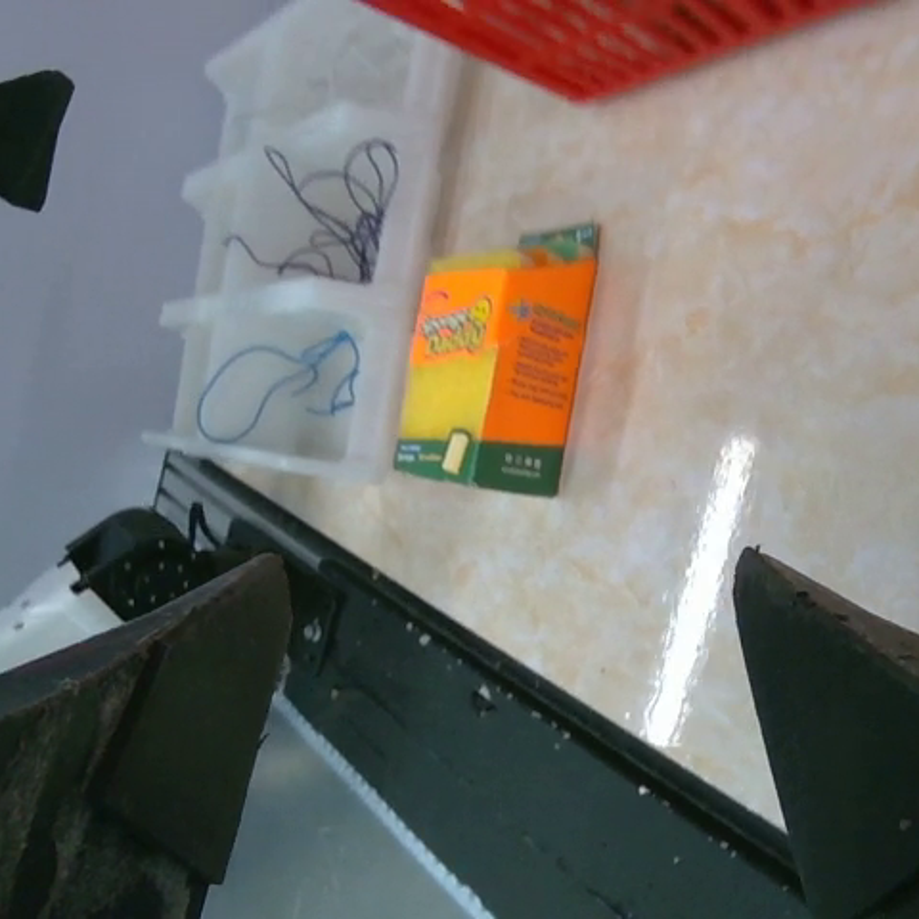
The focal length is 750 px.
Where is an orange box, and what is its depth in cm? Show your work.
Location: (500, 334)
Opposite edges: (474, 483), (511, 266)
Size in the image = √((511 − 474)² + (483 − 266)²) = 220 px
Physical size ≈ 11.3 cm
Depth = focal length × physical size / size in the image = 750 × 11.3 / 220 = 38.5 cm
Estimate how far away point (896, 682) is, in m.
0.09
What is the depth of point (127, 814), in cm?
8.6
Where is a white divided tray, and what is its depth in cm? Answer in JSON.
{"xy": [284, 393], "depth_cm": 61.6}
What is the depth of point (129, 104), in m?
0.73
